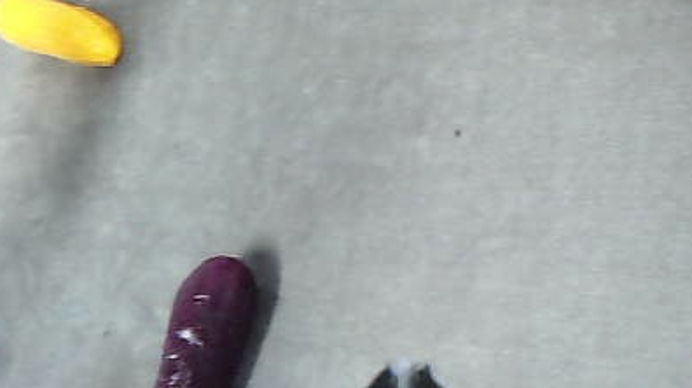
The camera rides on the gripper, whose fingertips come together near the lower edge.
The lateral move that lines the hand up with the eggplant @ 215,297 is 0.11 m to the left.
The approach-axis offset between the TCP and the eggplant @ 215,297 is 0.29 m.
